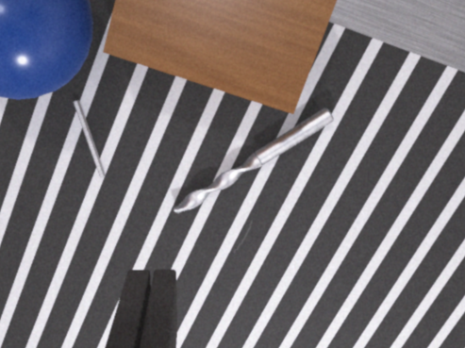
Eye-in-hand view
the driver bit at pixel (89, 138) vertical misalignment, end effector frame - 0.6 centimetres up.
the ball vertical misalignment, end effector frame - 6.0 centimetres up.
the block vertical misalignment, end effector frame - 6.1 centimetres up.
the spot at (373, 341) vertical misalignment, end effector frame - 11.9 centimetres down.
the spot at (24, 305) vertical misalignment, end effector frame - 9.7 centimetres down.
